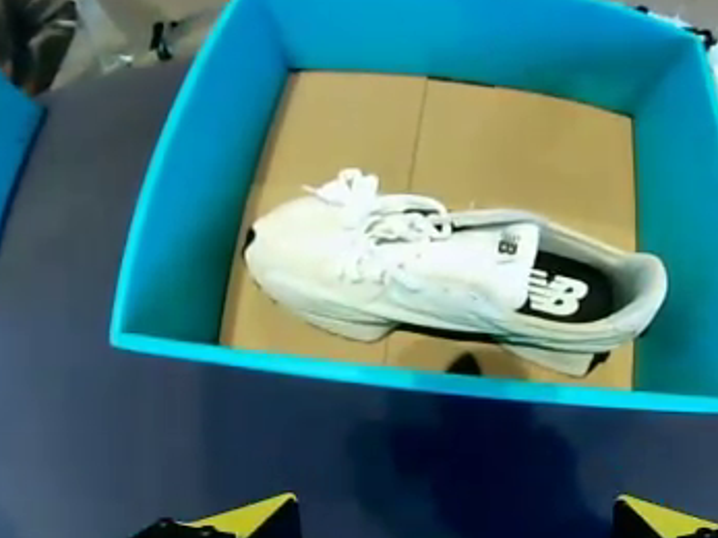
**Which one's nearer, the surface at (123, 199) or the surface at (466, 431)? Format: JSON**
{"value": "surface at (466, 431)"}

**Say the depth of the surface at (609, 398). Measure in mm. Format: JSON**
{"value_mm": 182}

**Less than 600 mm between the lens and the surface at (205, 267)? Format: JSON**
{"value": true}

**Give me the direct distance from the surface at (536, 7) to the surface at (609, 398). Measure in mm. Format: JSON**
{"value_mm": 295}

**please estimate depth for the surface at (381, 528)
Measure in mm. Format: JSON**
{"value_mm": 304}

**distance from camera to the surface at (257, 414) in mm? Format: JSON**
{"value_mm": 343}

